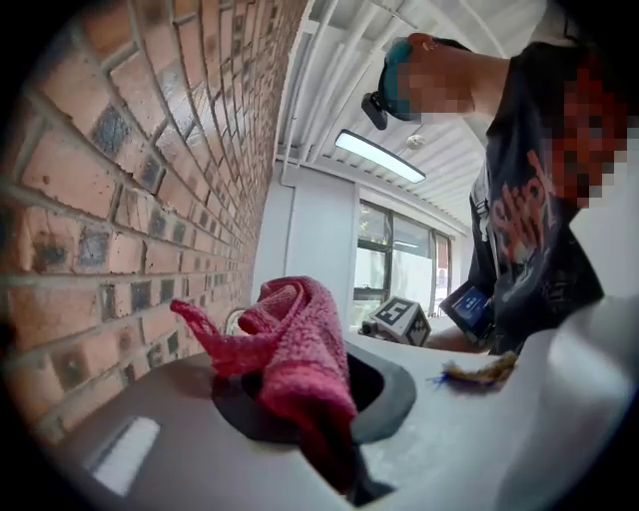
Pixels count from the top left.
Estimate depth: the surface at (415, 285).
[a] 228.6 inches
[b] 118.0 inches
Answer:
[b]
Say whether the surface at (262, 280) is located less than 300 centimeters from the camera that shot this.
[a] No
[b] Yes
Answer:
[b]
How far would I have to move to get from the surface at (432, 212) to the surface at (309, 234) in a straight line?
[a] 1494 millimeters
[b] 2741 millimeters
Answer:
[b]
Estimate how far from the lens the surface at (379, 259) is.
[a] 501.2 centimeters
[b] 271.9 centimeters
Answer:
[b]
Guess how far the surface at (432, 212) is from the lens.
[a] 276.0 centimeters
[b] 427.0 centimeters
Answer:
[a]
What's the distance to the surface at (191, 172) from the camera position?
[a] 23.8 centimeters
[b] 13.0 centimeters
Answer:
[a]
